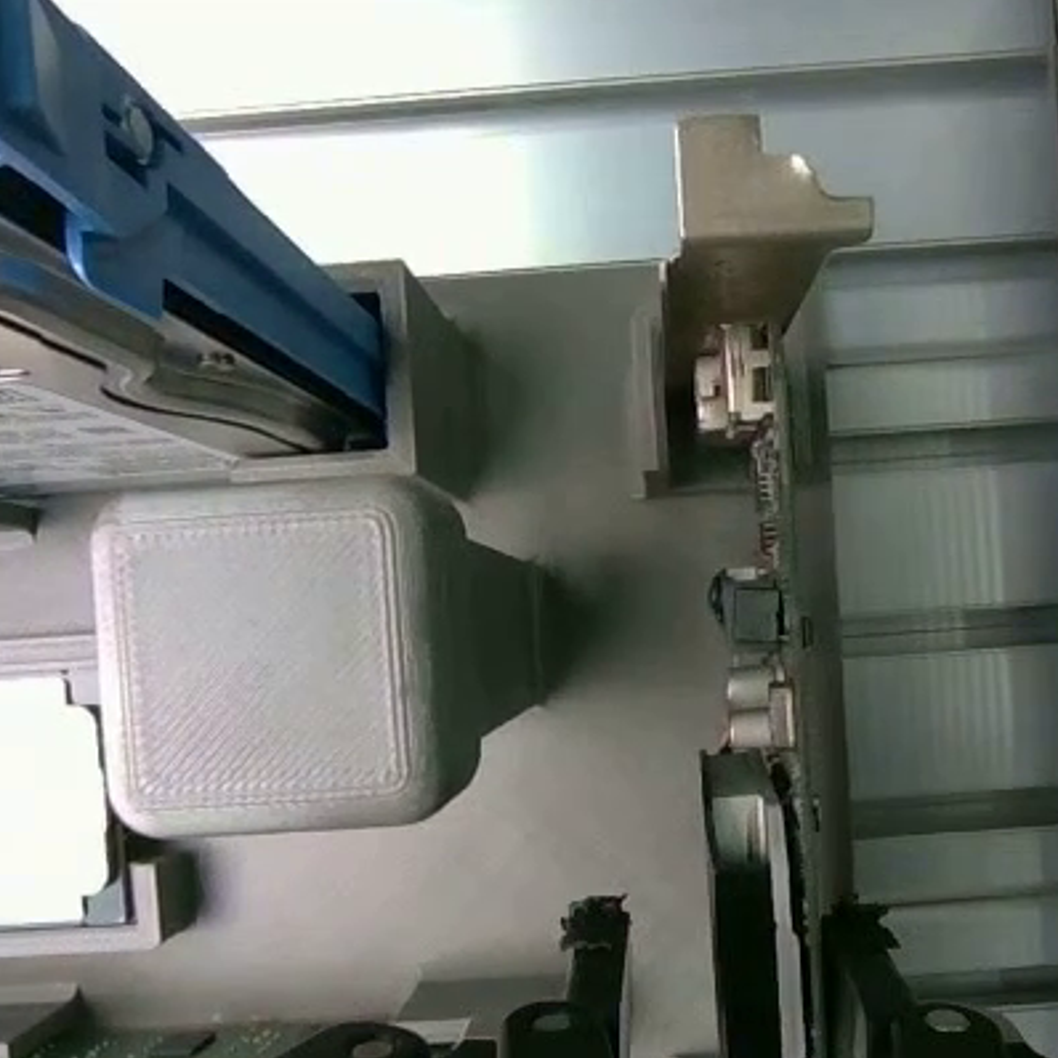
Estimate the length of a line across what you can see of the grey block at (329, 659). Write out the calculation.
Actual size ≈ 2.8 cm
Edge pixels: (317, 479), (342, 827)
Size in the image = √((342 - 317)² + (827 - 479)²) = 349 px
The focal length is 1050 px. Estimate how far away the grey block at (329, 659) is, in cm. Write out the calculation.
Distance from the camera = focal length · actual size / size in the image = 1050 · 2.8 / 349 = 8.4 cm
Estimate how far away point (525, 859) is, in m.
0.224
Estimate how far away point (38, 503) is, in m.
0.222
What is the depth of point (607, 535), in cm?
22.3
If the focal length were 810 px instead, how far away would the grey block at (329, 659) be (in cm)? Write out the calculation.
Distance from the camera = focal length · actual size / size in the image = 810 · 2.8 / 349 = 6.5 cm
